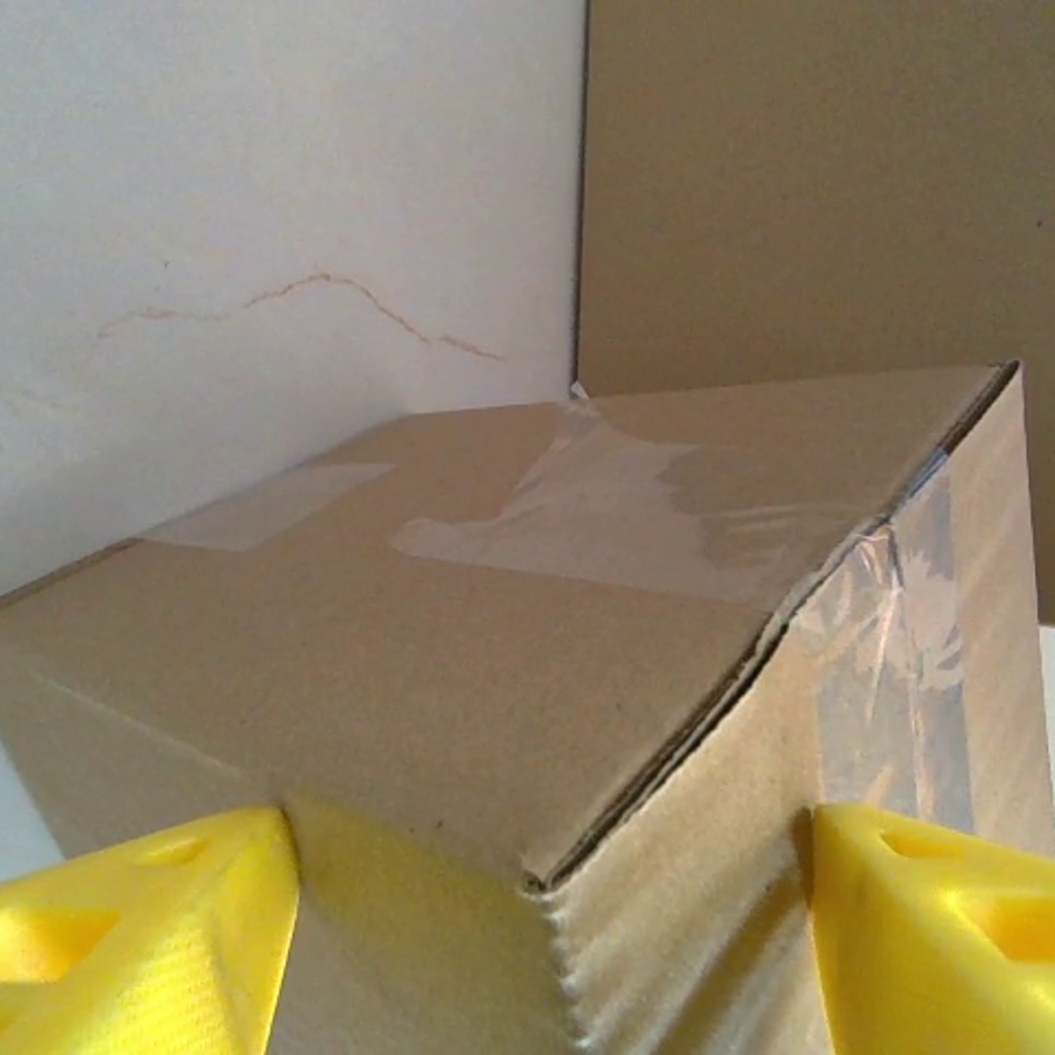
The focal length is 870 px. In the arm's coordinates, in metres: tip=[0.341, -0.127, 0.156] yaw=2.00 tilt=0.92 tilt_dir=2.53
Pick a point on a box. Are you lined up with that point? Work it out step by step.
Box: pixel (482, 638)
Going straight down, the gripper lands at: (541, 847)
Gap right in the image ≈ 0.004 m
Gap up in the image ≈ 0.021 m
Image right, in the arm's axes = (cos(yaw), sin(yaw)) = (cos(2.00), sin(2.00)) = (-0.416, 0.909)
Image up, in the arm's axes = (-sin(yaw), cos(yaw)) = (-0.909, -0.416)
Move = gap right × image right + gap up × image up = 0.004 × (-0.416, 0.909) + 0.021 × (-0.909, -0.416) = (-0.021, -0.005) m
New position = tip + move = (0.341, -0.127) + (-0.021, -0.005) = (0.320, -0.132) m
Length of the move = √((-0.021)² + (-0.005)²) = 0.022 m
Lined up (within 0.02 m)? 0.022 ≥ 0.02, so no
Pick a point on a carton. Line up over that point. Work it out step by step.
Carton: pixel (853, 198)
Going straight down, the gripper lands at: (541, 847)
Gap right in the image ≈ 0.170 m
Gap up in the image ≈ 0.119 m
Image right, in the arm's axes = (cos(yaw), sin(yaw)) = (cos(2.00), sin(2.00)) = (-0.416, 0.909)
Image up, in the arm's axes = (-sin(yaw), cos(yaw)) = (-0.909, -0.416)
Move = gap right × image right + gap up × image up = 0.170 × (-0.416, 0.909) + 0.119 × (-0.909, -0.416) = (-0.179, 0.105) m
New position = tip + move = (0.341, -0.127) + (-0.179, 0.105) = (0.162, -0.022) m
Length of the move = √((-0.179)² + 0.105²) = 0.208 m
Lined up before the move (within 0.02 m)? 0.208 ≥ 0.02, so no
